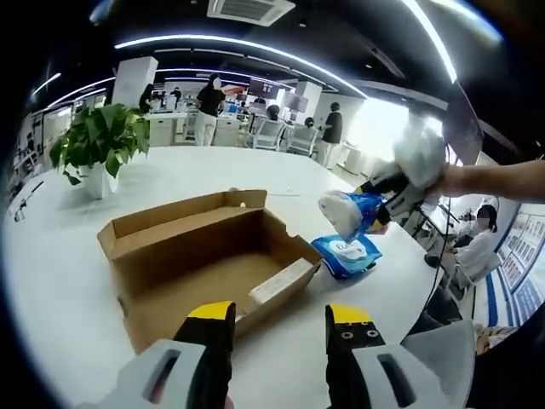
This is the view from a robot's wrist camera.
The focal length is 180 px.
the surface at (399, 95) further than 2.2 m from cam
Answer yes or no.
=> yes
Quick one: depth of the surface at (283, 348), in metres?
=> approximately 0.222 m
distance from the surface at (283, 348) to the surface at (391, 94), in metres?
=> approximately 5.288 m
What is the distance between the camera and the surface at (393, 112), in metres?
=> approximately 3.255 m
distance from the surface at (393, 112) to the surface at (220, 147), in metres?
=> approximately 4.619 m
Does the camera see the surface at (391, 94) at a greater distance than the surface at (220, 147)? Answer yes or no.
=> yes
